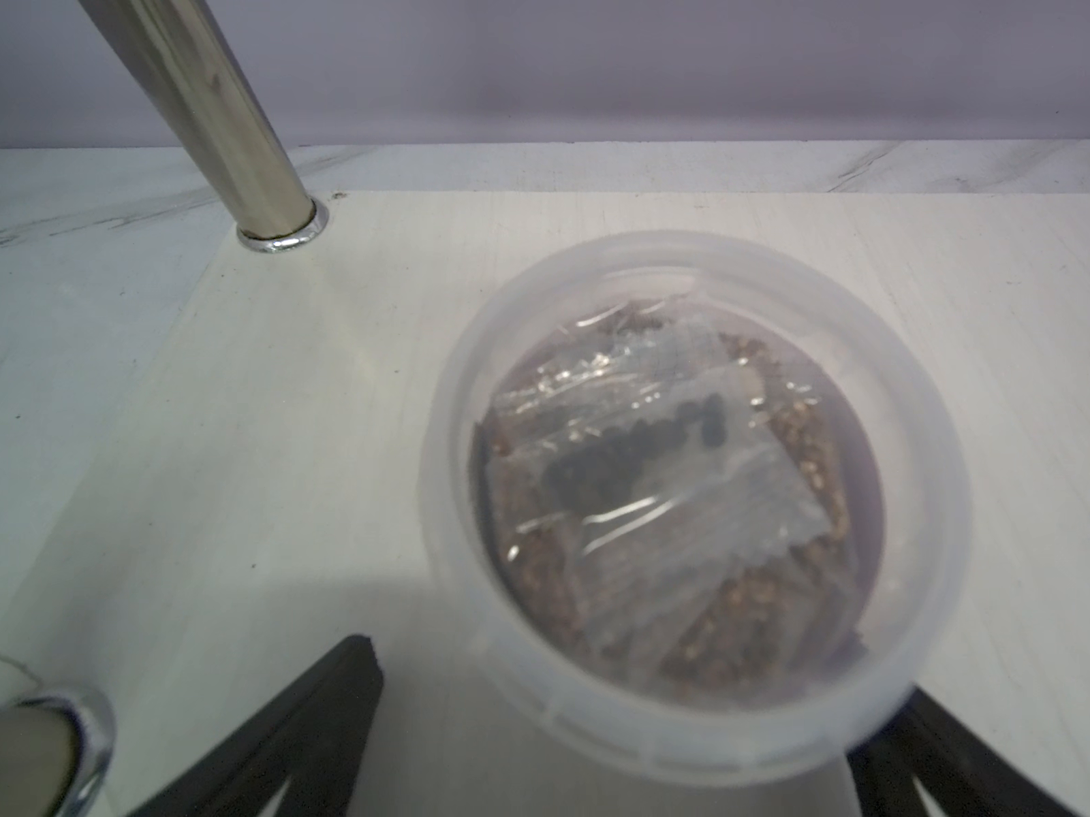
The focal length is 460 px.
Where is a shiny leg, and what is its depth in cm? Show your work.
Position in the image: (248, 141)
Edges: (175, 134), (248, 84)
Size in pixels = √((248 − 175)² + (134 − 84)²) = 88 px
Physical size ≈ 2.6 cm
Depth = focal length × physical size / size in pixels = 460 × 2.6 / 88 = 13.6 cm
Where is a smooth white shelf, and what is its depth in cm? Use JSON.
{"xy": [1025, 353], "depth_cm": 15.4}
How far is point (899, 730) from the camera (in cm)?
7.5
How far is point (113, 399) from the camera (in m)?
0.206
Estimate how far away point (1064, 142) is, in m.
0.356
